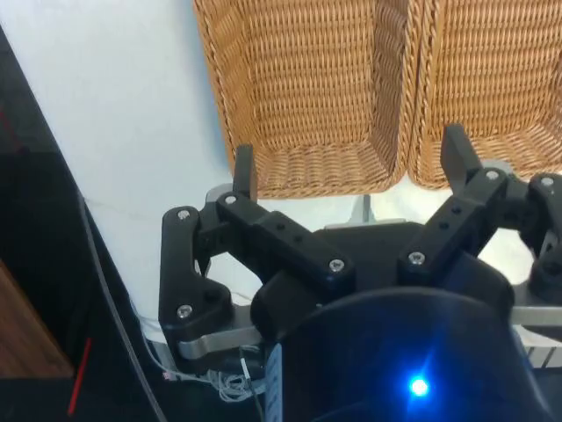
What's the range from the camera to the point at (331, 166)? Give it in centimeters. 62.9 centimeters
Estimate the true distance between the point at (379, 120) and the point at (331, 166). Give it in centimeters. 7.7 centimeters
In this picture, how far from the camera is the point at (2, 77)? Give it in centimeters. 152.0 centimeters
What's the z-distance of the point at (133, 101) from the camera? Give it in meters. 0.609 meters
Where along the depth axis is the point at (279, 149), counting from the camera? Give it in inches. 25.4 inches
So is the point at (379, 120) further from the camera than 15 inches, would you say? yes
